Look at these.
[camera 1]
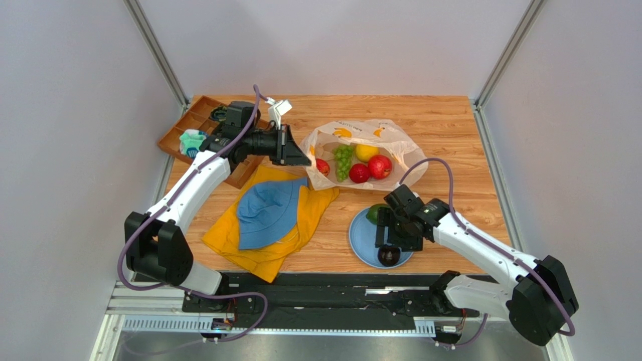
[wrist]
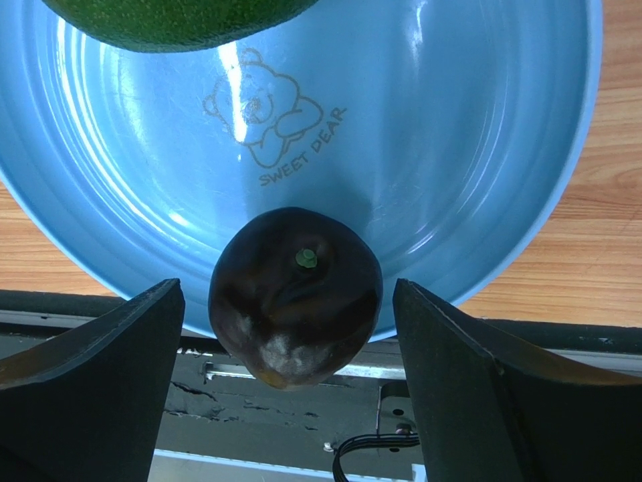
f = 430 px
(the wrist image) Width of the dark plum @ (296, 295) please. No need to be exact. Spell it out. sixty millimetres
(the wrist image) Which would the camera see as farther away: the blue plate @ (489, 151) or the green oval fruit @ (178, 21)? the blue plate
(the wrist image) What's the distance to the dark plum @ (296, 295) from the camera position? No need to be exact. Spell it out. one hundred thirty-nine millimetres
